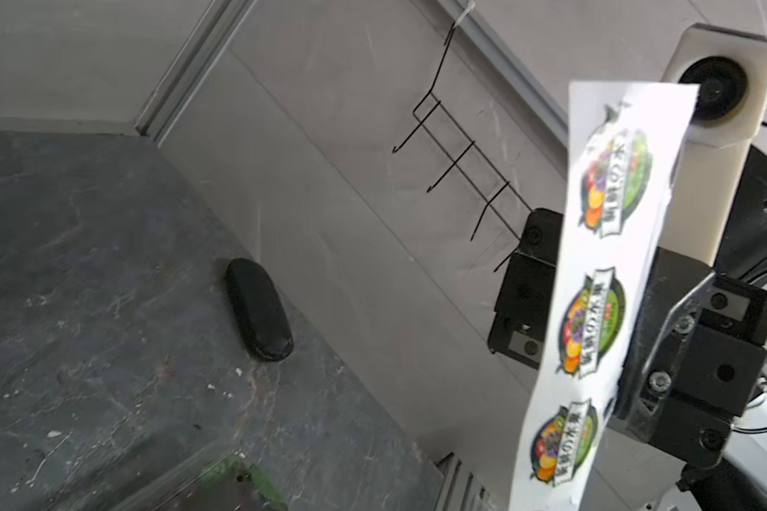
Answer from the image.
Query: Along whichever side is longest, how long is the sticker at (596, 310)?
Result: 21 mm
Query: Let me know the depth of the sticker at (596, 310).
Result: 95 mm
